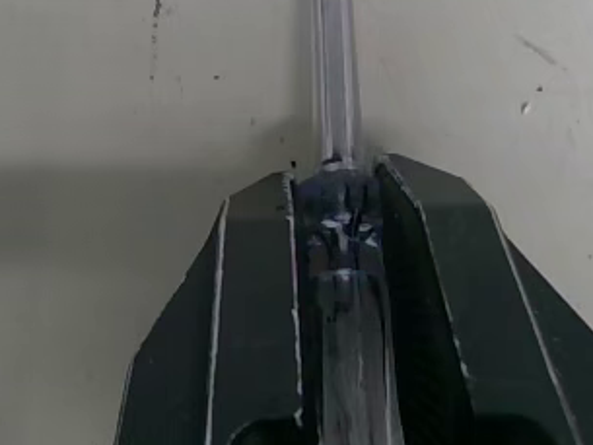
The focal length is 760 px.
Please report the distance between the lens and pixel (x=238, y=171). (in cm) 11.4 cm.
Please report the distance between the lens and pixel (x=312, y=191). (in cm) 9.9 cm.
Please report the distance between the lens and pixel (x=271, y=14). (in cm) 12.1 cm.
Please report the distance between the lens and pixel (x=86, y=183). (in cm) 11.6 cm.
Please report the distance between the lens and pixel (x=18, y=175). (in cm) 11.7 cm.
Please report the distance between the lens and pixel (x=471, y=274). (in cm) 7.0 cm.
